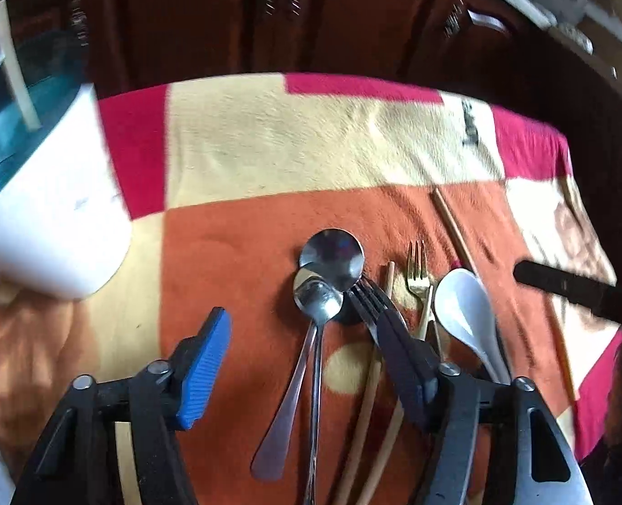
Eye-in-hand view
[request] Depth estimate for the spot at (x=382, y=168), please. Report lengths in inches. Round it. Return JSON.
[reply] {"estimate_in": 9}
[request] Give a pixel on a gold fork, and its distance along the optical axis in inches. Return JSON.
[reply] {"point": [420, 278], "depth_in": 8}
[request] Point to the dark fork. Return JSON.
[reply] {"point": [368, 303]}
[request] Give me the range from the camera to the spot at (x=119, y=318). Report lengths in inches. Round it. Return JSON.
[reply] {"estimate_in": 6}
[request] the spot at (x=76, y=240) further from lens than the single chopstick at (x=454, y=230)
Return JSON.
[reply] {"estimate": false}
